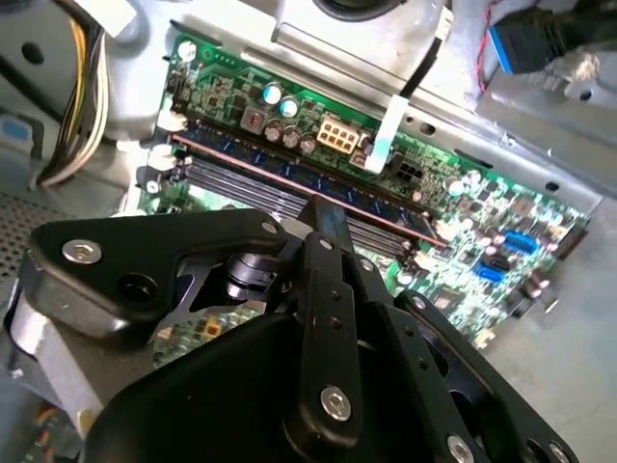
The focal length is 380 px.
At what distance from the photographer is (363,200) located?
0.614 feet

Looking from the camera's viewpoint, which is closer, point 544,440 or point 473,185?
point 544,440

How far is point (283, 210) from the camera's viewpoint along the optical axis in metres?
0.209

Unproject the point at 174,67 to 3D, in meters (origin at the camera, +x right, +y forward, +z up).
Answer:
(-0.063, 0.178, 0.077)

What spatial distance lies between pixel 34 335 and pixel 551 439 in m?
0.106

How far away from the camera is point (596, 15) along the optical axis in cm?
12.3

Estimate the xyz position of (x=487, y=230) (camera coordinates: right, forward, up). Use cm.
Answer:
(10.5, 22.1, 0.0)

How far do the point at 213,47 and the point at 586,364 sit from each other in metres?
0.245

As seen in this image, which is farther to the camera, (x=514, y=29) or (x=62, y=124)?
(x=62, y=124)

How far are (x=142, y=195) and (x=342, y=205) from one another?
113mm

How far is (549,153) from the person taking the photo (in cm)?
13.9

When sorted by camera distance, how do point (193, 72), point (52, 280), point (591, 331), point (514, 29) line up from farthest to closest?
point (591, 331) > point (193, 72) > point (514, 29) > point (52, 280)

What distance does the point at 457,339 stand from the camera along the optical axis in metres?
0.107

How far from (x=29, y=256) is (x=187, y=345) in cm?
21.7

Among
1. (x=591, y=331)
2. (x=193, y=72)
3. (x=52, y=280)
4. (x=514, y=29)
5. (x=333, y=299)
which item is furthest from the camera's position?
(x=591, y=331)

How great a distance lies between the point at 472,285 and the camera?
0.791 ft

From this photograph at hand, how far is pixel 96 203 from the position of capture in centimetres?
19.7

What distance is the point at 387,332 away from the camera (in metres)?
0.089

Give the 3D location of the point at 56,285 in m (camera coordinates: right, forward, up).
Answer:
(-0.042, 0.063, -0.009)

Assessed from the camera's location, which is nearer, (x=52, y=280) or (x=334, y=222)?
(x=52, y=280)

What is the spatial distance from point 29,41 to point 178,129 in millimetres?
86

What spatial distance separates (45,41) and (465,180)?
8.73 inches

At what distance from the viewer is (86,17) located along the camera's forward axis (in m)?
0.165
